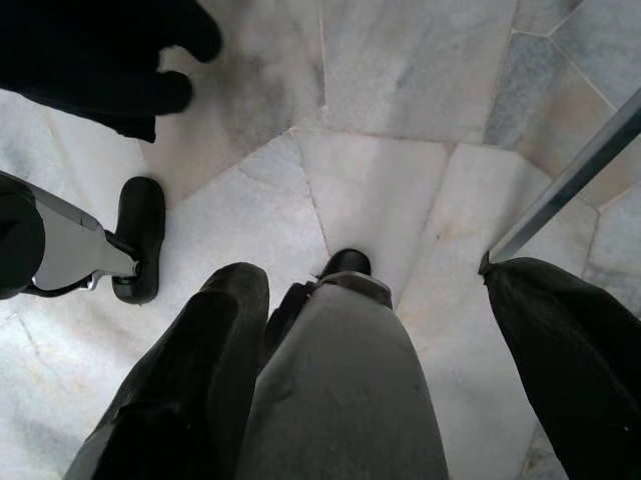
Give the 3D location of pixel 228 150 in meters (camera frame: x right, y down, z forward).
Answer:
(-0.141, -0.123, 0.610)

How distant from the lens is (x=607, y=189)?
587 millimetres

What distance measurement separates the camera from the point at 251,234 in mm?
621

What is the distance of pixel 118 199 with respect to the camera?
0.627 meters

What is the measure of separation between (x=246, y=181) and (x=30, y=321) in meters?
0.431

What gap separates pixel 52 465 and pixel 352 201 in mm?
685

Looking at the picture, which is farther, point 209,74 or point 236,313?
point 209,74

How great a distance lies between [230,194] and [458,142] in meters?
0.351

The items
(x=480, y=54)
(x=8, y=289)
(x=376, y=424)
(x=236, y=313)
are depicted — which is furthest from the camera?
(x=480, y=54)

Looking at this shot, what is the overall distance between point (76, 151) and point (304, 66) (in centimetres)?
38.0

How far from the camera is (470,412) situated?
62.0 cm

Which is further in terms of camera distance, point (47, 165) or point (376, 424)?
point (47, 165)

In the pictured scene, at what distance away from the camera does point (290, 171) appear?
608 mm

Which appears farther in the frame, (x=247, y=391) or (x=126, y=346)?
(x=126, y=346)

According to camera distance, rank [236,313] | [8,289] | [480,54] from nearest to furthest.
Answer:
[236,313]
[8,289]
[480,54]

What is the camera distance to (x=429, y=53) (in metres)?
0.581

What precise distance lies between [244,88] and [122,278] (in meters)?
0.331

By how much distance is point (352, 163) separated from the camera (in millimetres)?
601

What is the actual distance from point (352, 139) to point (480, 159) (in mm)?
192

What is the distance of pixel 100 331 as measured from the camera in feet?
2.129

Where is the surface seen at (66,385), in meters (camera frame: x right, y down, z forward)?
(-0.426, 0.259, 0.661)

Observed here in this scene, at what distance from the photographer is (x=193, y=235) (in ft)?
2.060

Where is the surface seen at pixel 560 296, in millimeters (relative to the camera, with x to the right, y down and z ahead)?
(44, 12, 74)
